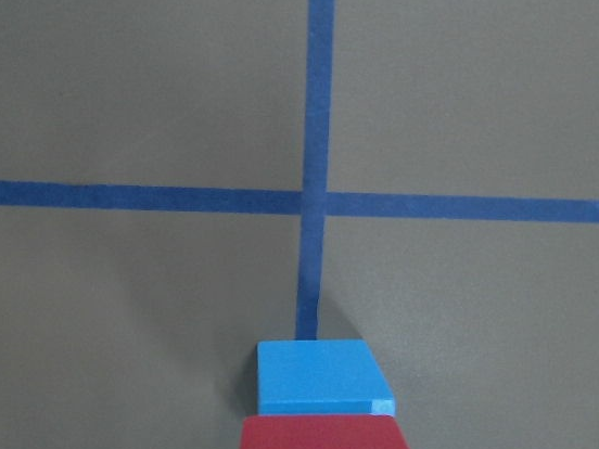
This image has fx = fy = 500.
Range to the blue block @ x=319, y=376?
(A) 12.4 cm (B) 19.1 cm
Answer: (B)
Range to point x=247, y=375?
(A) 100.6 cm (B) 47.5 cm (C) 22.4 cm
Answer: (C)
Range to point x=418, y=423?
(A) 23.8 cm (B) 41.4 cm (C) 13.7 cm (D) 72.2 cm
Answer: (A)
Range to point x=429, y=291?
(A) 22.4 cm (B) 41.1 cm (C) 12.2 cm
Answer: (A)
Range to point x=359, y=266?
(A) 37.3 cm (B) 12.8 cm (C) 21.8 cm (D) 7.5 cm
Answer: (C)
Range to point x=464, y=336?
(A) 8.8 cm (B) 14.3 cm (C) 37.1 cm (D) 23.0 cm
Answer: (D)
